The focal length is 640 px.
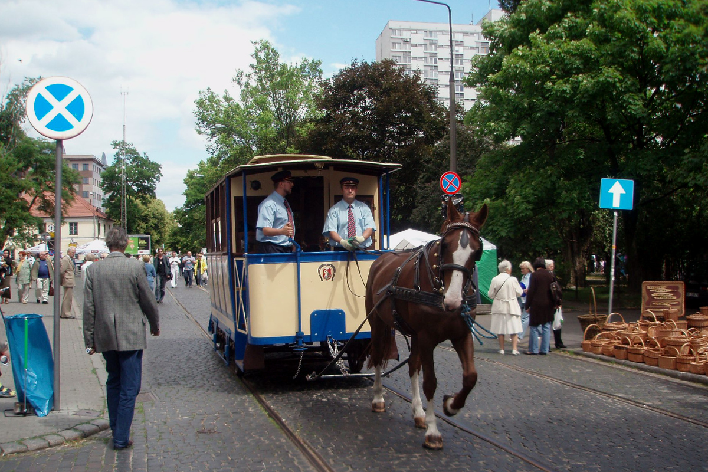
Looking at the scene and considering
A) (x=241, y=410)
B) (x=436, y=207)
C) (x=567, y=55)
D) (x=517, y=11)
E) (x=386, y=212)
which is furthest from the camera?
(x=436, y=207)

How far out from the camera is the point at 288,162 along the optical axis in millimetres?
7676

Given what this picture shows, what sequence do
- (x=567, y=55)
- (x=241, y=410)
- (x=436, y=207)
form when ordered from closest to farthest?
(x=241, y=410)
(x=567, y=55)
(x=436, y=207)

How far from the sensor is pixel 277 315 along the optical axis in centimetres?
748

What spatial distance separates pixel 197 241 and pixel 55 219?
73677 mm

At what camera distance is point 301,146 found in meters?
39.6

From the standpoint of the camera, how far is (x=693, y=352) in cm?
942

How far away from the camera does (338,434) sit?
585 cm

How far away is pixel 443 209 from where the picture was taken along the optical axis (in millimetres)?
7344

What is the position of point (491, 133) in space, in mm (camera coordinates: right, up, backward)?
(4374, 3269, -20328)

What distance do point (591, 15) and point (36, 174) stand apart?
47287 mm

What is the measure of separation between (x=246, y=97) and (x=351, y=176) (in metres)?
42.6

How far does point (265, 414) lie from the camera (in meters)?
6.72

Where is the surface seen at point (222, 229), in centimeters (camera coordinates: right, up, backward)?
(-189, 9, -920)

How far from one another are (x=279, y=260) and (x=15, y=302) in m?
18.3

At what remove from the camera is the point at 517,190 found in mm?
19812

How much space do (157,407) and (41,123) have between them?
130 inches

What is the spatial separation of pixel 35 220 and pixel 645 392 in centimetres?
4814

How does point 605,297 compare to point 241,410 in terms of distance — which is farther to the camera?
point 605,297

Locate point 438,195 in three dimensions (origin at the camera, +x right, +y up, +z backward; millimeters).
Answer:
(4223, 2030, -32156)

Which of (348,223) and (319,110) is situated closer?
(348,223)

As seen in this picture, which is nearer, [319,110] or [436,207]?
[436,207]

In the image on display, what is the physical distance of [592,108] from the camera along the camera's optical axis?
1875 cm
